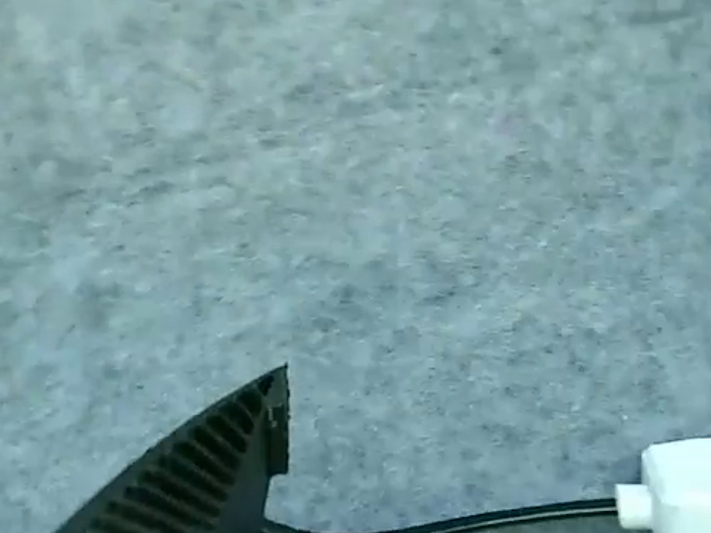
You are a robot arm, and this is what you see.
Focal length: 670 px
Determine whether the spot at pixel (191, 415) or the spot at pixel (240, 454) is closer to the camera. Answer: Pretty sure it's the spot at pixel (240, 454).
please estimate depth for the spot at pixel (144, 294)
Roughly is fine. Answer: Looks like 7 inches.
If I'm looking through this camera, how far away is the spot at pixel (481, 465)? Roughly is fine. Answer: Its depth is about 7 inches.
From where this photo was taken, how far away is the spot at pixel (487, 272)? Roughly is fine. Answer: Somewhere near 7 inches.
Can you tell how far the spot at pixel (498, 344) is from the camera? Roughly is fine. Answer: The spot at pixel (498, 344) sits about 7 inches away.
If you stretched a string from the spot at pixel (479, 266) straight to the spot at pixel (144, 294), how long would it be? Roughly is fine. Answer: Just about 3 inches.
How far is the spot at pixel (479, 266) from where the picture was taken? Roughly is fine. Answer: Close to 7 inches.
